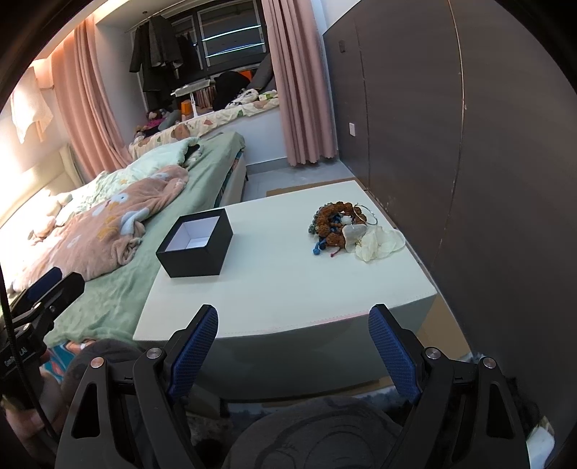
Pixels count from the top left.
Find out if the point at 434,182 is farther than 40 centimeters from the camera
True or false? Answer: true
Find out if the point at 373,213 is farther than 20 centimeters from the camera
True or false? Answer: true
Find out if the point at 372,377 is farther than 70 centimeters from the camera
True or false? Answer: false
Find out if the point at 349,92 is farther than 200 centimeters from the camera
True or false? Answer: false
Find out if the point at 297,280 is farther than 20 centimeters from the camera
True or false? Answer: true
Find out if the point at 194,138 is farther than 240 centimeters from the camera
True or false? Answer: false
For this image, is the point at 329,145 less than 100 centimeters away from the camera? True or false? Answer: false
